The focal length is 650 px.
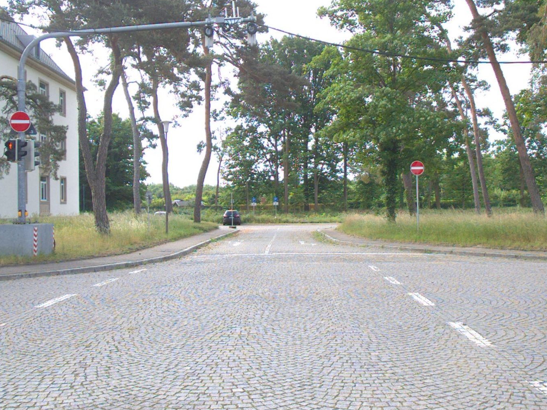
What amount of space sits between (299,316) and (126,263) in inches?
443

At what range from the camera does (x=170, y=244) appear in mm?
28420

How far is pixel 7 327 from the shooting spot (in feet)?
28.7

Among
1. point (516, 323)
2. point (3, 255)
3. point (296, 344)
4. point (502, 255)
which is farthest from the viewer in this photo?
point (502, 255)

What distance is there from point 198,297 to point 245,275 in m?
3.75

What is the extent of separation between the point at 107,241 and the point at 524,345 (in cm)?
1964

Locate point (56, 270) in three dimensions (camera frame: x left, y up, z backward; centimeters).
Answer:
(572, -165, -1745)

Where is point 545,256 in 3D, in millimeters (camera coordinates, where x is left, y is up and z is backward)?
(-8672, -1550, -20631)

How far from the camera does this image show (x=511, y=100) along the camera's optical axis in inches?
1247

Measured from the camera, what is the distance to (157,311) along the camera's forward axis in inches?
389

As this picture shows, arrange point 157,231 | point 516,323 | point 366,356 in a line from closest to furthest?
point 366,356, point 516,323, point 157,231

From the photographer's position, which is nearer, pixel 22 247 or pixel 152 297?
pixel 152 297

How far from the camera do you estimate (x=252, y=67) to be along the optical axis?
45.3m

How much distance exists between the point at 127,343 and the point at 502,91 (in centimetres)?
2835

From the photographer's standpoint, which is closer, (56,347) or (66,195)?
(56,347)

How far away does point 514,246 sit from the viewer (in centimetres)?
2290

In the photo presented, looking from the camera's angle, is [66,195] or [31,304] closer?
[31,304]

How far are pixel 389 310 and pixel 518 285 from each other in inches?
169

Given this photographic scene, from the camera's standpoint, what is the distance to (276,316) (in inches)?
365

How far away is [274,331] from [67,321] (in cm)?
303

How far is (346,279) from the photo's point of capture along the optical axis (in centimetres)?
1412

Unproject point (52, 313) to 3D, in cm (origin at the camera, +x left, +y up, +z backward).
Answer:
(327, -153, -977)

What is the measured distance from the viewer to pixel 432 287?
12.5 metres
